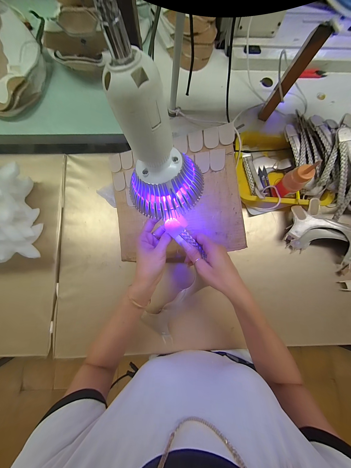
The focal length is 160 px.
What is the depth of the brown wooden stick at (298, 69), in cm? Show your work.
Edge pixels: (330, 22), (258, 117)
True size ≈ 26.7 cm
Size in the image = sqrt((330 - 258)^2 + (117 - 22)^2) = 119 px
Distance from the camera = focal length * true size / size in the image = 160 * 26.7 / 119 = 35.9 cm
